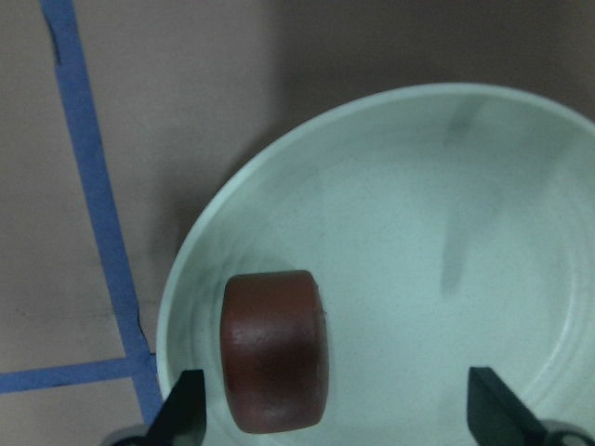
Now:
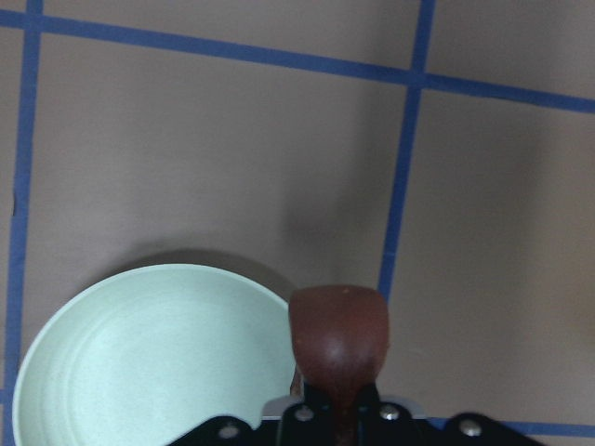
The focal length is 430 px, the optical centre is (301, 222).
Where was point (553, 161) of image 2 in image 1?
out of view
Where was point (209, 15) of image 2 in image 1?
out of view
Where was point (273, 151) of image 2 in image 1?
out of view
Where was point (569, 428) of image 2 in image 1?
out of view
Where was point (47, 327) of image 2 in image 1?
[184, 252]
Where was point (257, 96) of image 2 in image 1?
out of view
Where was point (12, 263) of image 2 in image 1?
[79, 155]
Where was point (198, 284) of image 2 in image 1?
[419, 131]
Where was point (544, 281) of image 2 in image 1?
out of view
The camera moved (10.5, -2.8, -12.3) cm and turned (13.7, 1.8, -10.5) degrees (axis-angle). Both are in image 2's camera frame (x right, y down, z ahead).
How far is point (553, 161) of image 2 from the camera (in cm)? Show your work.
Same point in image 1: out of view, so can't triangulate
Estimated depth ≈ 30.0 cm
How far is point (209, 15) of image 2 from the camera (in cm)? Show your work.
Same point in image 1: out of view, so can't triangulate
Estimated depth ≈ 26.8 cm
